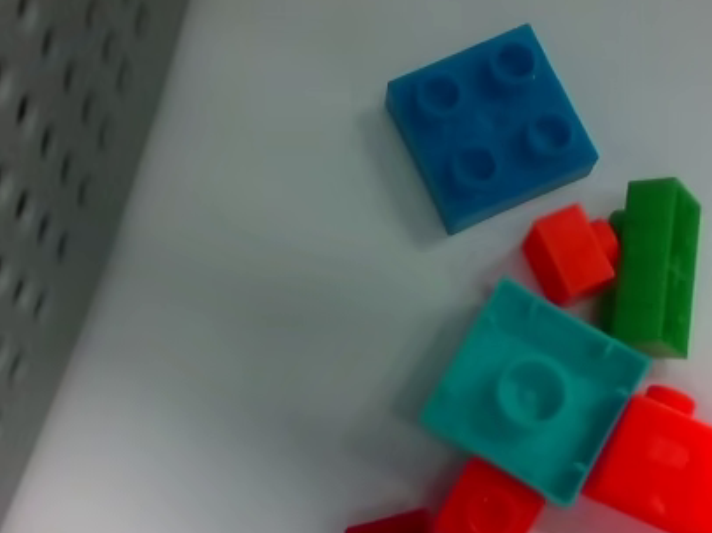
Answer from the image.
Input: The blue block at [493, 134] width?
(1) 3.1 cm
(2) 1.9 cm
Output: 1
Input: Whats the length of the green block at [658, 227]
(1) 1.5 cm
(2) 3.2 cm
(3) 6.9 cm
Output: 2
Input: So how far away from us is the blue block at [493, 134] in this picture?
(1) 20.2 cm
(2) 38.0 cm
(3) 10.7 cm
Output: 1
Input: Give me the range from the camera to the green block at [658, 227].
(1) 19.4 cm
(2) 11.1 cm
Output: 1
